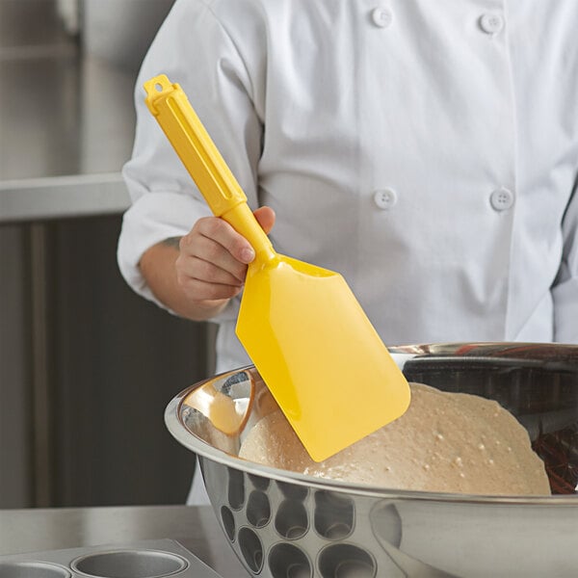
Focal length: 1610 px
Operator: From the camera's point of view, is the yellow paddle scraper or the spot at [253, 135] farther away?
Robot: The spot at [253, 135].
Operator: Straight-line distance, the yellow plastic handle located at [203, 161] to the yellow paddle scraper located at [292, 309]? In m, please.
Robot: 0.14 m.
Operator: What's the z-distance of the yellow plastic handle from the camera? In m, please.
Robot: 1.31 m.
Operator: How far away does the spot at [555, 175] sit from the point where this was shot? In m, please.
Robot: 1.73 m.
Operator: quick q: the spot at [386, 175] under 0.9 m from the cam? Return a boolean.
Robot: False
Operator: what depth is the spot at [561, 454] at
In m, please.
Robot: 1.39 m.
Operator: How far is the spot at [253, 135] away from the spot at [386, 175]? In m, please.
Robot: 0.15 m.
